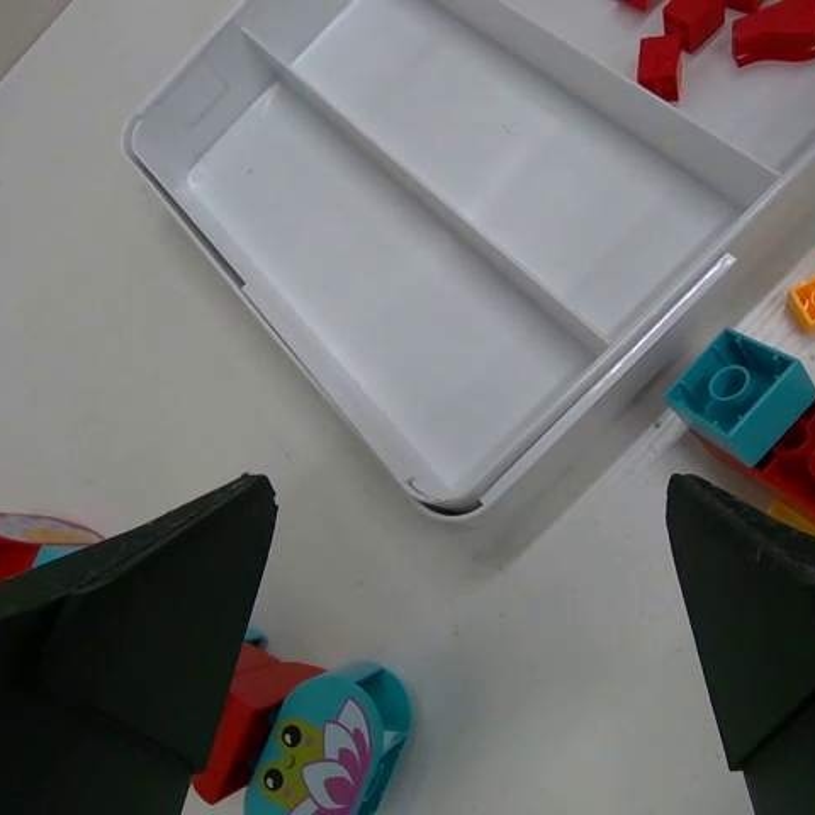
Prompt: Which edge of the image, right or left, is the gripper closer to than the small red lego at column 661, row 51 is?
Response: left

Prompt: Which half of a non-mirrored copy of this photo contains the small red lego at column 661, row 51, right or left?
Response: right

